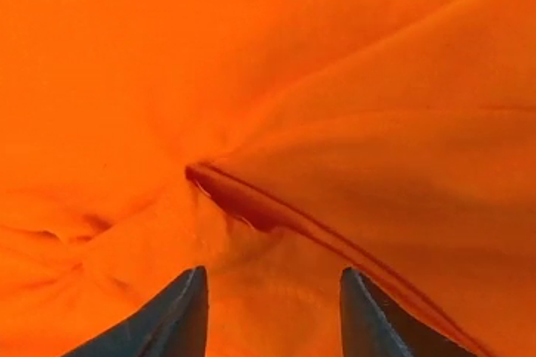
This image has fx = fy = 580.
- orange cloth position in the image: <87, 58>
